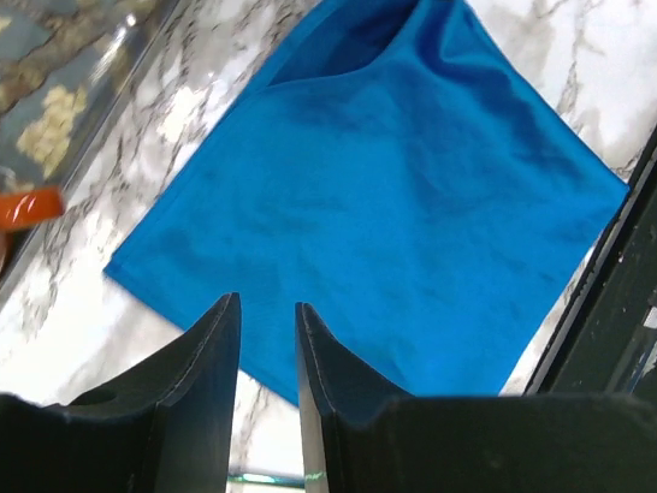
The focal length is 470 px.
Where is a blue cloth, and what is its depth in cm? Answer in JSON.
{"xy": [389, 182], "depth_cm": 28.2}
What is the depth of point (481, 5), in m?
0.29
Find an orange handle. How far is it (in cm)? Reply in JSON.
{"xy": [6, 212], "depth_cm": 18.2}
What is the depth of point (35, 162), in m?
0.23
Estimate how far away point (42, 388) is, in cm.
24.6
